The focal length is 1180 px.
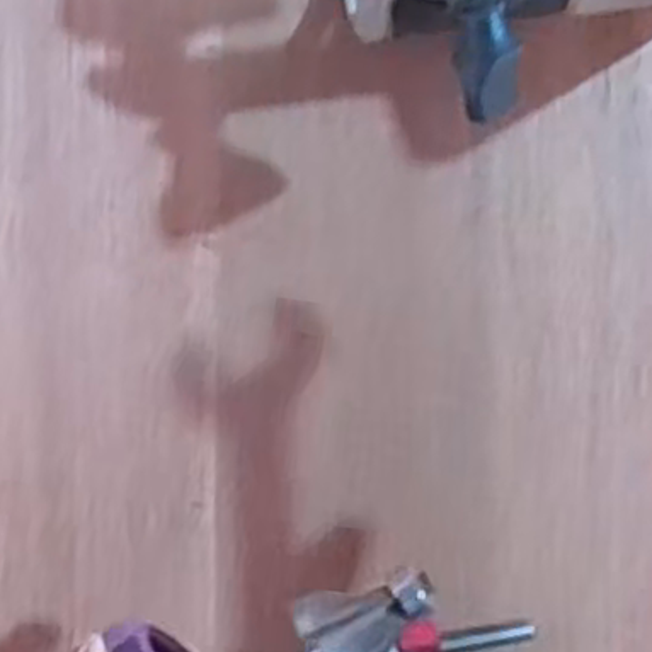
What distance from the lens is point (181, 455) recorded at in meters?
0.352

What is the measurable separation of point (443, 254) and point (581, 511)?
9.1 centimetres

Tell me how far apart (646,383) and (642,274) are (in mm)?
34

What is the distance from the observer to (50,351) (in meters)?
0.346

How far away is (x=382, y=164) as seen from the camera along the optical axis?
0.343 metres

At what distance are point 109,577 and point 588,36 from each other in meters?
0.212

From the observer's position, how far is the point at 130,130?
0.339m

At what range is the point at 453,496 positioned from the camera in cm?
35.6

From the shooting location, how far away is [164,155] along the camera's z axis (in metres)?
0.340

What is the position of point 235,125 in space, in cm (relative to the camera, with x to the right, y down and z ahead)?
(-2.6, -5.8, 34.0)

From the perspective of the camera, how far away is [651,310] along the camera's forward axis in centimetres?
35.2

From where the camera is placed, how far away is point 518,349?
352mm

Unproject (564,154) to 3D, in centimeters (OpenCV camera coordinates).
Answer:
(7.1, -5.1, 34.4)

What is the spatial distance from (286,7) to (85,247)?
0.090 m

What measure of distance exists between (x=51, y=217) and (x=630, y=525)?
0.197 m

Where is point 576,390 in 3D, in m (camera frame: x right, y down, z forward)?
(0.076, 0.020, 0.355)

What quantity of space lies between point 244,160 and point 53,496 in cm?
11.2

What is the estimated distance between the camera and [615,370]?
1.162ft
